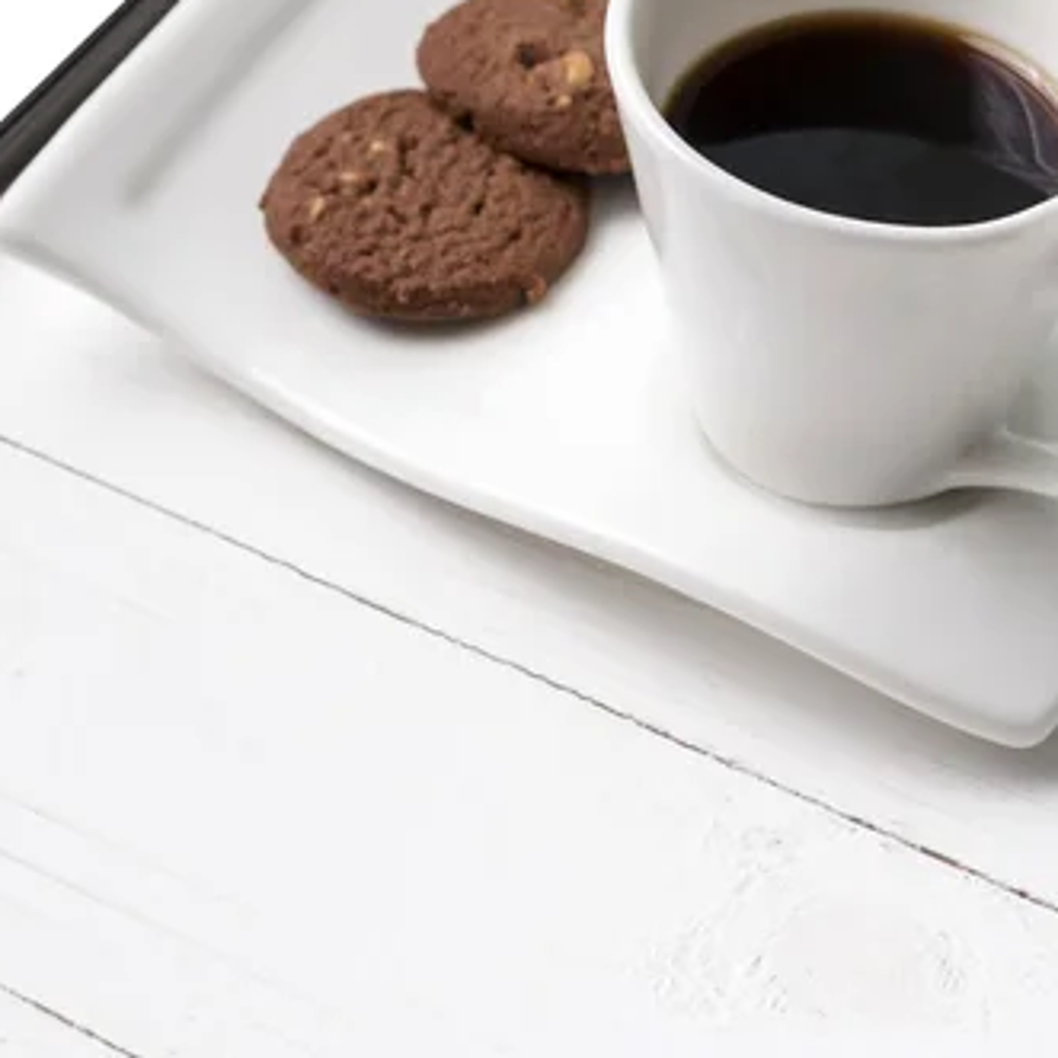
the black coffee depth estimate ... 56.7 cm
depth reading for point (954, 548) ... 55.8 cm
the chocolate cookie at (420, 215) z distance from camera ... 59.8 cm
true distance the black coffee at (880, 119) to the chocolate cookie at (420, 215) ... 6.8 cm
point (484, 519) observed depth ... 58.8 cm
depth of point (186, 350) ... 59.5 cm
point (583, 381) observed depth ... 58.5 cm
